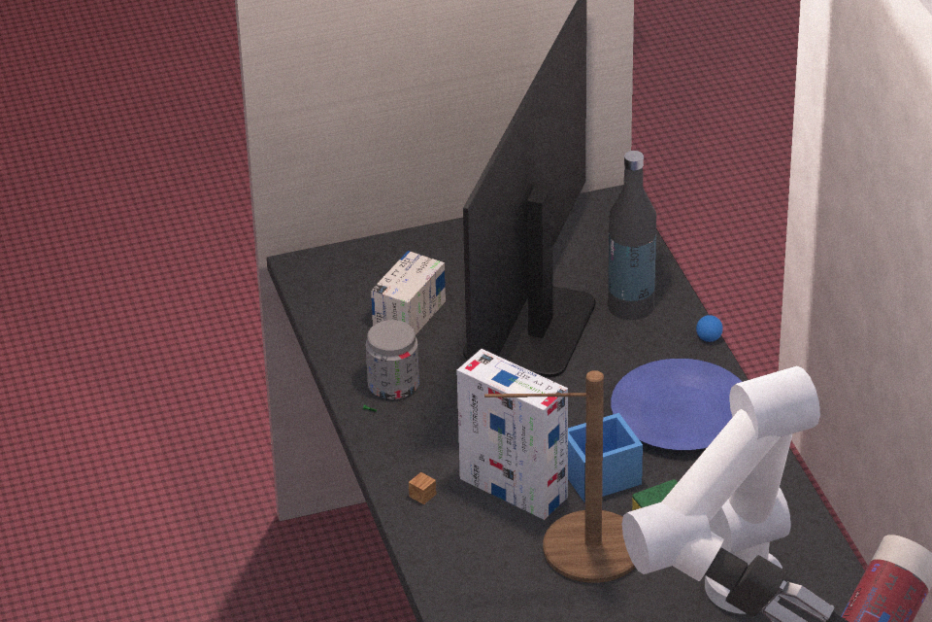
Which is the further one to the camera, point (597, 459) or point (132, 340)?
point (132, 340)

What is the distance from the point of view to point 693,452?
4.50 metres

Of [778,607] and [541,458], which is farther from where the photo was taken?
[541,458]

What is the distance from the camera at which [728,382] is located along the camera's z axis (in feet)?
15.11

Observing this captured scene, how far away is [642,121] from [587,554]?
2.12 metres

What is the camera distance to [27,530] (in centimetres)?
530.7

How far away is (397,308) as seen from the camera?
469.5cm

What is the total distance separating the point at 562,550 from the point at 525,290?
51.5 centimetres

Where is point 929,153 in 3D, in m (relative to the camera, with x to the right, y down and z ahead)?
(0.720, -0.245, 4.534)

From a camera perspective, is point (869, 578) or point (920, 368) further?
point (920, 368)

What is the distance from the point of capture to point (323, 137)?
4827mm

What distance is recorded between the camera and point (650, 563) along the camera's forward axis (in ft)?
12.84

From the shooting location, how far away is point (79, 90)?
6414mm

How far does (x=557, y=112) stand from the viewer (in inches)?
182.75

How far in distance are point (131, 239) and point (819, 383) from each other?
1.54m

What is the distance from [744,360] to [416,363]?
121.3 centimetres

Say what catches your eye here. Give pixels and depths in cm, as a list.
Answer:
- plate [676,402]: 458.8 cm
- monitor [530,219]: 456.9 cm

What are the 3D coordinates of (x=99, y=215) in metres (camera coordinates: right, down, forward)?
(-0.760, -0.198, 6.054)
